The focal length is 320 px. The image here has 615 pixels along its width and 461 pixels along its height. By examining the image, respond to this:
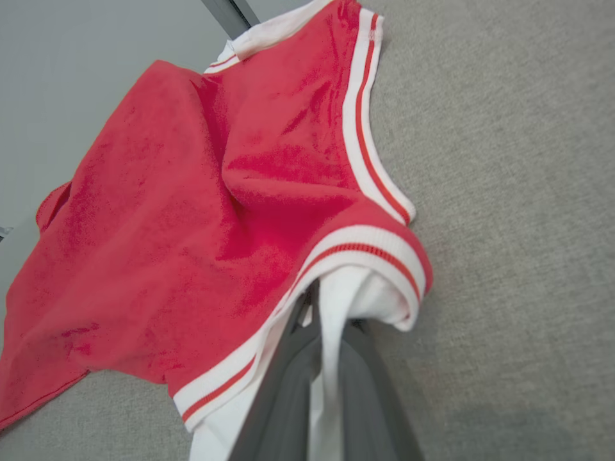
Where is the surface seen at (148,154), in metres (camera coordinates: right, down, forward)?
(-0.121, -0.057, 0.250)

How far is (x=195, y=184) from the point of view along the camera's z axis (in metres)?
0.188

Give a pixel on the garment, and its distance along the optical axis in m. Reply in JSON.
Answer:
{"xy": [181, 223], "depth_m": 0.188}

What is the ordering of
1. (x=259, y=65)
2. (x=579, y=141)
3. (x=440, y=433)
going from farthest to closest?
(x=259, y=65) → (x=579, y=141) → (x=440, y=433)

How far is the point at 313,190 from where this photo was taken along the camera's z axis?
5.81 inches

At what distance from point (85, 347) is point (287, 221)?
16.2 centimetres

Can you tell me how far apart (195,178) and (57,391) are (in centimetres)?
17.9

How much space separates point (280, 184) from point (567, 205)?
0.118 meters

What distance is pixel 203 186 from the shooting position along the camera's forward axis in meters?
0.185

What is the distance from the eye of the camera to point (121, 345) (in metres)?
0.182

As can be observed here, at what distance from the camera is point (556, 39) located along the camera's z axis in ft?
0.472

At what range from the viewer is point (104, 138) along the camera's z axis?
25.9 centimetres

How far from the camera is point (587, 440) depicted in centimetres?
7.9

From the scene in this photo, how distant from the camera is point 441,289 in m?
0.118

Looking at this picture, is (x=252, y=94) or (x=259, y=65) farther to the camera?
(x=259, y=65)

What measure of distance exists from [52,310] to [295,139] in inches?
8.71

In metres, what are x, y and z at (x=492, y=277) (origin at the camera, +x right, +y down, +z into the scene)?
(0.068, 0.017, 0.111)

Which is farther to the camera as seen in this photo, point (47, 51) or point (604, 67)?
point (47, 51)
